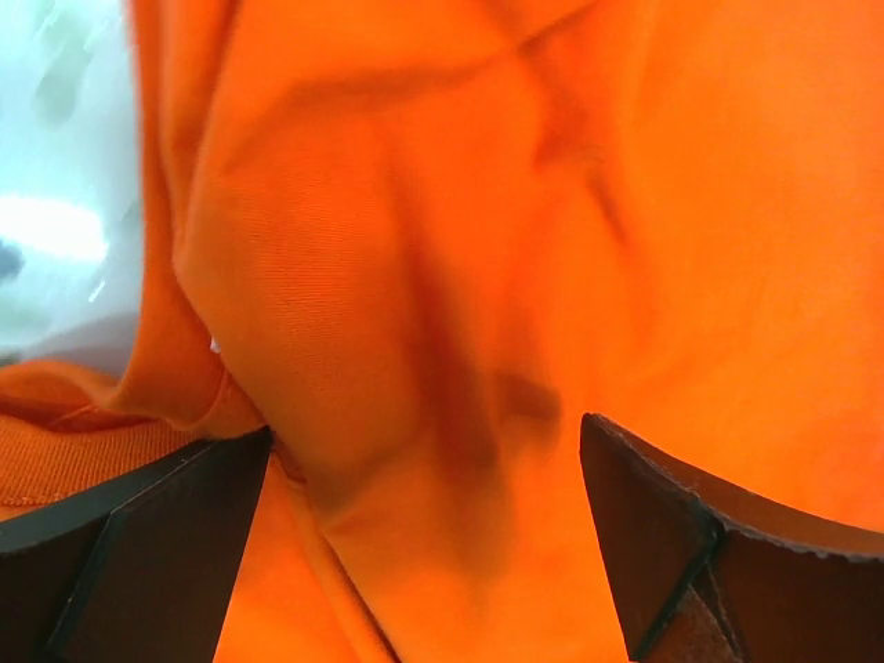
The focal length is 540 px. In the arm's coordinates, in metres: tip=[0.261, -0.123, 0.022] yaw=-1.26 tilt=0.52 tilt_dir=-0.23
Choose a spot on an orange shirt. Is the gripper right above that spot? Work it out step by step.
Orange shirt: at (456, 227)
Where the gripper would land: (421, 424)
Error right in the picture ≈ 0.010 m
Error up in the picture ≈ 0.054 m
Picture right, in the arm's axes = (cos(yaw), sin(yaw)) = (cos(-1.26), sin(-1.26)) = (0.306, -0.952)
Picture up, in the arm's axes = (-sin(yaw), cos(yaw)) = (0.952, 0.306)
Move = error right × picture right + error up × picture up = 0.010 × (0.306, -0.952) + 0.054 × (0.952, 0.306) = (0.054, 0.007) m
Target = tip + move = (0.261, -0.123) + (0.054, 0.007) = (0.315, -0.116) m
Distance to move = √(0.054² + 0.007²) = 0.054 m
Lined up (within 0.02 m)? 0.054 ≥ 0.02, so no
